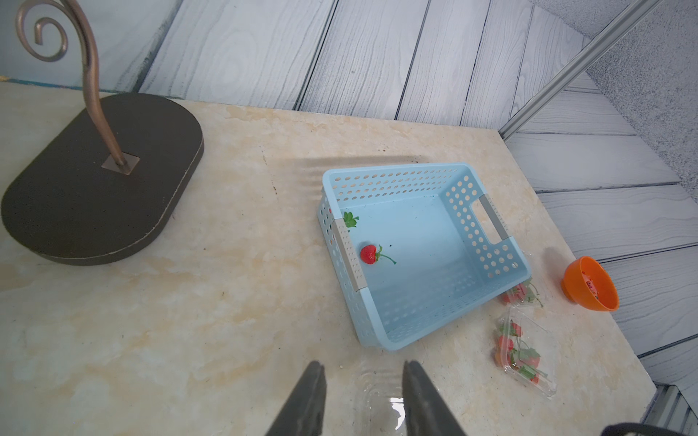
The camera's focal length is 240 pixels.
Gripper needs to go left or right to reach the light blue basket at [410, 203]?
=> I'm going with right.
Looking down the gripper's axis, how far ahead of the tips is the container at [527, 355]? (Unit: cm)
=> It's 19.8 centimetres.
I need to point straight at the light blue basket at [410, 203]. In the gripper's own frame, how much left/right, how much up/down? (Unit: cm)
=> The sideways and vertical offset from the gripper's axis to the light blue basket at [410, 203] is 10.4 centimetres right and 7.9 centimetres down.
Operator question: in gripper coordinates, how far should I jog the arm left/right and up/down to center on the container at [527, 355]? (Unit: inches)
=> To center the container at [527, 355] on the tool axis, the gripper moves 10.9 inches right and 10.3 inches down.
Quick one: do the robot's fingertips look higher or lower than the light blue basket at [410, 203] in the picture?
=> In the picture, the robot's fingertips appear lower than the light blue basket at [410, 203].
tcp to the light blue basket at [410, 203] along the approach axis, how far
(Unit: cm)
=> I'd say 35.0 centimetres.
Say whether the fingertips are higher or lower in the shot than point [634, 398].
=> The fingertips are higher in the shot.
